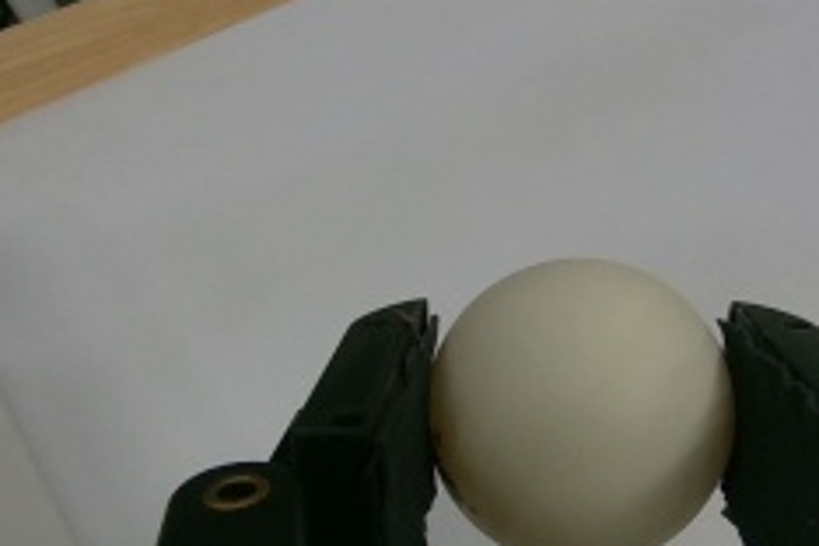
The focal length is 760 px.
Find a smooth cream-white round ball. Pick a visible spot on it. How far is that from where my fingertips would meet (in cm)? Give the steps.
Where the fingertips would meet: pixel (572, 390), depth: about 11.4 cm
Smooth cream-white round ball: pixel (582, 400), depth: about 8.3 cm
Ahead = object depth - fingertip depth = 8.3 - 11.4 = -3.1 cm
Right of the fingertips: about -0.1 cm
Down from the fingertips: about -0.1 cm
Total distance = sqrt(ahead^2 + right^2 + down^2) = sqrt((-3.1)^2 + (-0.1)^2 + (-0.1)^2) = 3.1 cm
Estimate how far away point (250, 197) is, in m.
0.316
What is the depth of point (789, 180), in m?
0.332
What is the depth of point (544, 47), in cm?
37.4
